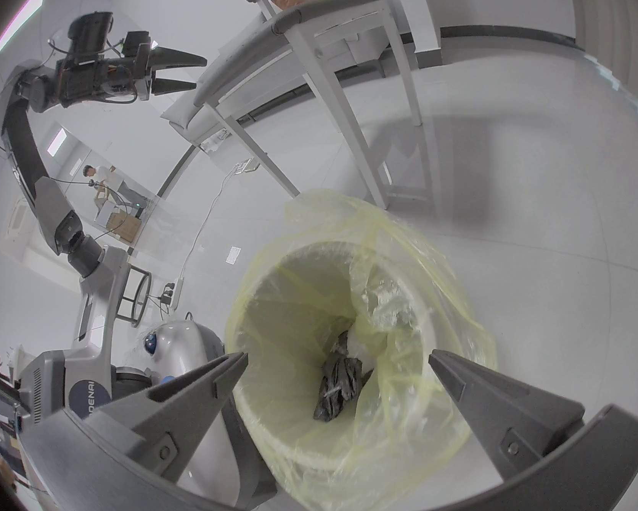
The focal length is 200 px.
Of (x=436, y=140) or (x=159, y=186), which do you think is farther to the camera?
(x=159, y=186)

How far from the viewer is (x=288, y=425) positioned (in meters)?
0.184

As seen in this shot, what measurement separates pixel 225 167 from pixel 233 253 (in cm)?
94.4

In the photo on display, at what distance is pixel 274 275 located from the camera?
0.246 meters

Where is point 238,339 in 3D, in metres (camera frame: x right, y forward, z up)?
(-0.098, 0.222, -0.101)

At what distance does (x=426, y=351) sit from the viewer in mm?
125

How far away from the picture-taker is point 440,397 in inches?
4.32

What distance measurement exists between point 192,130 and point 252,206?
1.948 m

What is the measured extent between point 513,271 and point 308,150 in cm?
84.8

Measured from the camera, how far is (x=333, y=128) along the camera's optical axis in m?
0.805

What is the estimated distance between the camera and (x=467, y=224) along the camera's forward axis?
1.170 ft

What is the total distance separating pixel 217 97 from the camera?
0.346 meters

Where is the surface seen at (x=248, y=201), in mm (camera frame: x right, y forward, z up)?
(-333, 893, 254)

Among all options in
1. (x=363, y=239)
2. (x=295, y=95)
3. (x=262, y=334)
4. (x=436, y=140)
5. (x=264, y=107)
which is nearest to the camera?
(x=363, y=239)

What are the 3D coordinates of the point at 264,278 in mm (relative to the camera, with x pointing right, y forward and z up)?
(-69, 245, -29)

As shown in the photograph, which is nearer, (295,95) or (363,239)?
(363,239)

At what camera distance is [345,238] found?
21.1 cm

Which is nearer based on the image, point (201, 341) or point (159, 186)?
point (201, 341)

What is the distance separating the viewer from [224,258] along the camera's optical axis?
0.798 metres

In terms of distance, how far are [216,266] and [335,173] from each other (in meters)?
0.616

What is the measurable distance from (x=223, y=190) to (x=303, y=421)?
4.162ft

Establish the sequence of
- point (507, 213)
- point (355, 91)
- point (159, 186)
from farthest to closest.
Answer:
point (159, 186) → point (355, 91) → point (507, 213)

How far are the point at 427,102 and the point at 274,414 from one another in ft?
3.261
